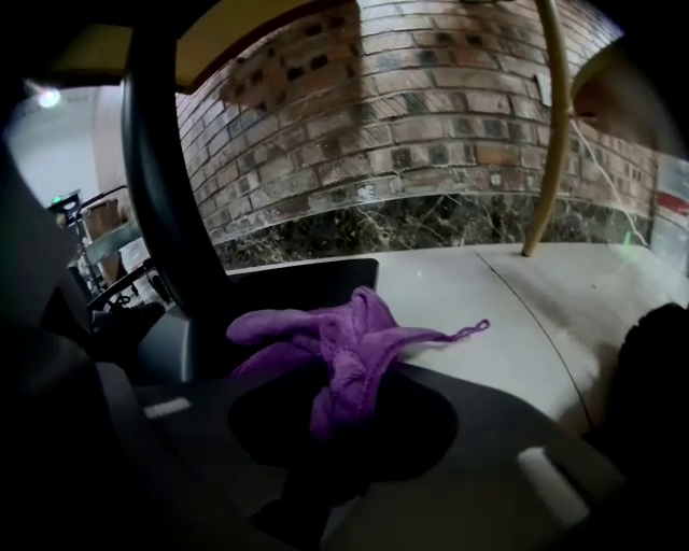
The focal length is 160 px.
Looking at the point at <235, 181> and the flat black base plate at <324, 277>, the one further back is the point at <235, 181>.
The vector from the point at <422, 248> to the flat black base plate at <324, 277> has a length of 26.1cm.
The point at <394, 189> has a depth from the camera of 33.4cm.
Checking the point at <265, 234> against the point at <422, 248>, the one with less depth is the point at <422, 248>.
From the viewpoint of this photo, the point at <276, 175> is 38.2cm away.
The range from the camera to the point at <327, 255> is 44.3cm.
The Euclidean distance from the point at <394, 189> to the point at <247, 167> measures 42.9cm.
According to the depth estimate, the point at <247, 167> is 38.4cm from the camera.
